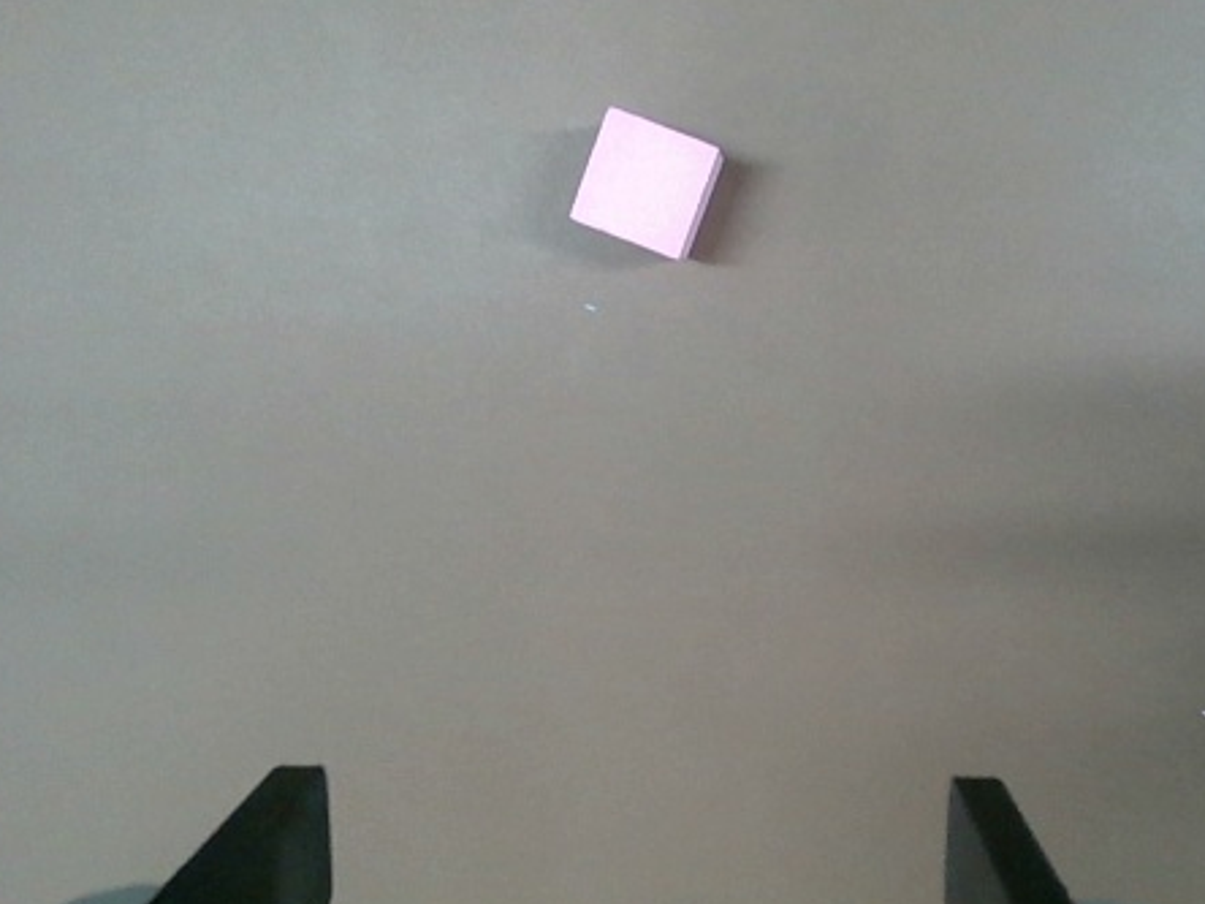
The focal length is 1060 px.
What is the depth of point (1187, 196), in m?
0.58
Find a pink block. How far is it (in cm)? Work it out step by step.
Position in the image: (652, 175)
Endpoints: (589, 162), (703, 206)
Size in pixels = √((703 - 589)² + (206 - 162)²) = 122 px
True size ≈ 6.2 cm
Distance from the camera = focal length · true size / size in pixels = 1060 · 6.2 / 122 = 53.9 cm
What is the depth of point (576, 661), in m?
0.64
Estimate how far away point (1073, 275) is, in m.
0.59
